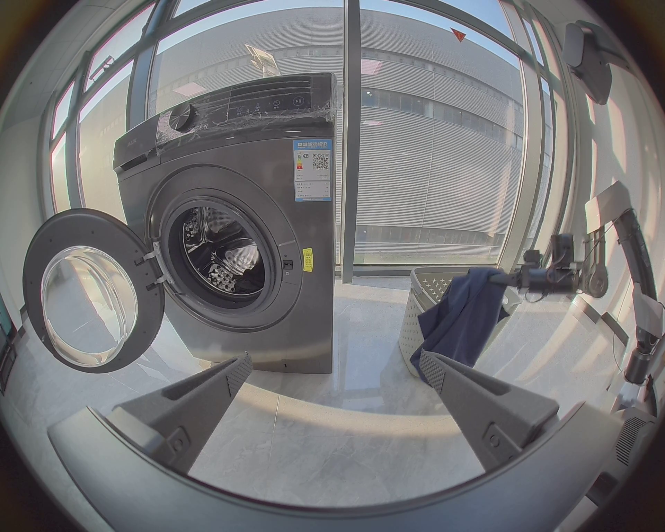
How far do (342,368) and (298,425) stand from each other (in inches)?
10.36

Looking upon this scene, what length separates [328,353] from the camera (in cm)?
53.3

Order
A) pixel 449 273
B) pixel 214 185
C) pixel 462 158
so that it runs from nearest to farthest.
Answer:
pixel 214 185 → pixel 449 273 → pixel 462 158

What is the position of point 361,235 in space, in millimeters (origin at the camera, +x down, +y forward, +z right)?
(-202, 1194, 193)

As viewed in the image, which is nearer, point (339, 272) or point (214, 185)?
point (214, 185)

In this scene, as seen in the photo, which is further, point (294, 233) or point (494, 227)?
point (494, 227)

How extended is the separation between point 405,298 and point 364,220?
0.55 m

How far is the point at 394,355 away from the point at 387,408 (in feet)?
0.76

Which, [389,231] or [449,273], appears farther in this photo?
[389,231]

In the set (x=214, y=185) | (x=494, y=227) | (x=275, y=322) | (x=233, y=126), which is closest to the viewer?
(x=233, y=126)

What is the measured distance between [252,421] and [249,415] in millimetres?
24

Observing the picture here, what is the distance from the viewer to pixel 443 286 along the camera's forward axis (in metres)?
0.66

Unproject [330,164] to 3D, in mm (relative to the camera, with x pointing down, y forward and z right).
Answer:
(-177, 290, -4)

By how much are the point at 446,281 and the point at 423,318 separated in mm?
305

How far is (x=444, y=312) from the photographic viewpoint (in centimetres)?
40.3

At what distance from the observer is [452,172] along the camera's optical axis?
3.260ft

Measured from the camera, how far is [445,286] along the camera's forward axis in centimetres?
65.9

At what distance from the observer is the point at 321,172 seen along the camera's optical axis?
0.29 metres

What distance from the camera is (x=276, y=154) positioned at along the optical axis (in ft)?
0.91

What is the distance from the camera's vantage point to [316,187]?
0.31 metres

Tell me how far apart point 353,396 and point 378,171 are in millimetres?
1141

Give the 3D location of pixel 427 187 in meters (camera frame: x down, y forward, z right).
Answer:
(-0.517, 1.045, 0.622)

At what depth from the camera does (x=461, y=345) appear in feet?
1.30
